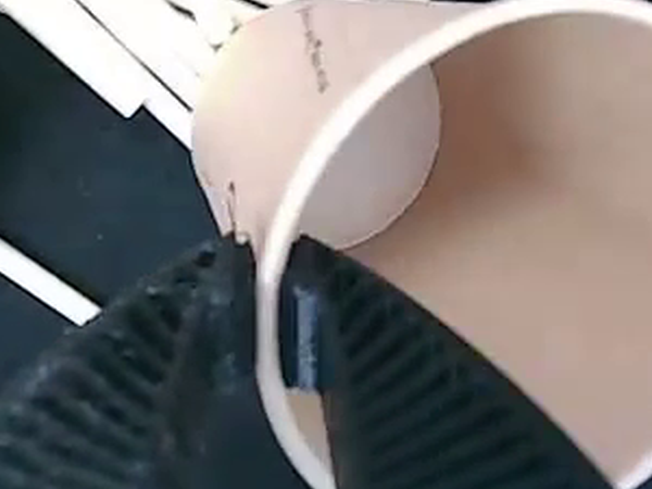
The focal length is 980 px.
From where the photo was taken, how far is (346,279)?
0.127 metres

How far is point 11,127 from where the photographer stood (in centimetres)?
20.6

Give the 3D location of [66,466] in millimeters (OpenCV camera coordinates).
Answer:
(-25, 21, 97)

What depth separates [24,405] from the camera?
0.103 metres

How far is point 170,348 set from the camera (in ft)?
0.371

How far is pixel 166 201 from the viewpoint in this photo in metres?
0.214

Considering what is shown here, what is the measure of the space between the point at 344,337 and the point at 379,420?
0.015m

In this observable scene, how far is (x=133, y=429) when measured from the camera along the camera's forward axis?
0.102 metres

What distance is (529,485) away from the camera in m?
0.095

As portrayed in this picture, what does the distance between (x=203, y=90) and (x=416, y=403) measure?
4.29 inches

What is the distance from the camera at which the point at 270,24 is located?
18.0 centimetres

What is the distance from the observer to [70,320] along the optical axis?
0.737ft

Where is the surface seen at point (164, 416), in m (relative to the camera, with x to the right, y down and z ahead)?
(-0.017, 0.017, 0.104)

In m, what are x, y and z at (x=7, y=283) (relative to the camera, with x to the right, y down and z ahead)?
(-0.070, 0.008, 0.219)
